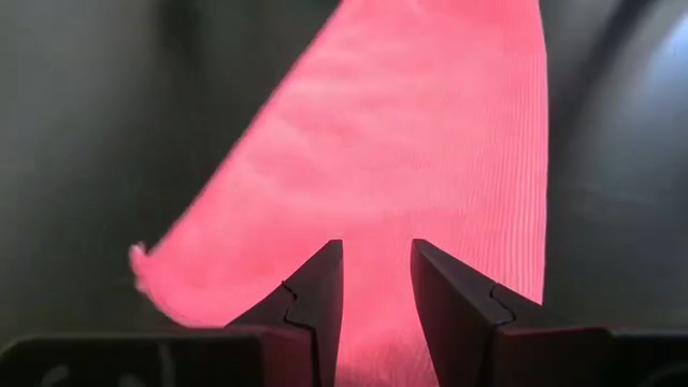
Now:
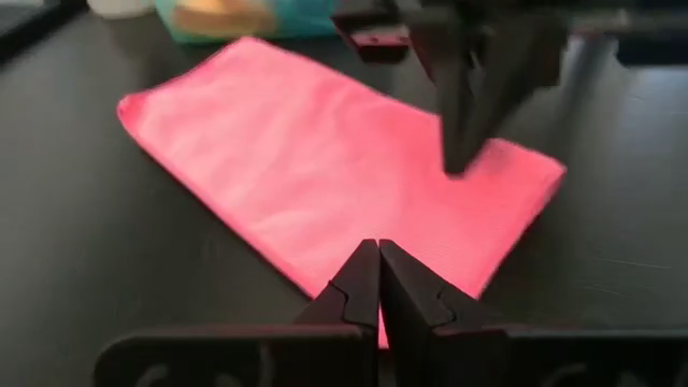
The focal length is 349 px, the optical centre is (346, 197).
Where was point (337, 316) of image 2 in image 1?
on the gripper
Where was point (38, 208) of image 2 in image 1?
[29, 62]
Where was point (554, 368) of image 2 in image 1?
on the gripper
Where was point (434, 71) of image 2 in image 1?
moved
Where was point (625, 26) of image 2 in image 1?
out of view
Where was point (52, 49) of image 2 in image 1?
out of view
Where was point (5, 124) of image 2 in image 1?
out of view
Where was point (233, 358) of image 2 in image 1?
on the gripper
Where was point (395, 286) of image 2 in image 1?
on the gripper
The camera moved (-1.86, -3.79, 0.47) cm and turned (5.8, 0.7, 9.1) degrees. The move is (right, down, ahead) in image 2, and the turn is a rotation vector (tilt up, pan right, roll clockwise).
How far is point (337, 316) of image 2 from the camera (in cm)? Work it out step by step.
Match in image 1: it moves with the camera, so can't triangulate
Estimated depth ≈ 6.1 cm
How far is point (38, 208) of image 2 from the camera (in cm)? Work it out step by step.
Match in image 1: (29, 62)
Lens distortion: small
With the camera's turn undone = (29, 62) rotated by (-5.8, -0.7, -9.1) degrees = (15, 150)
Parallax in y = 150 − 208 = -58 px
Pixels from centre = 150 − 197 = -47 px
Depth = (focal length × move down − pixels from centre × move ahead) / parallax = (349 × (-3.79) − (-47) × 0.47) / (-58) = (-1322.71 − (-22.09)) / (-58) = -1300.62 / (-58) = 22.4 cm
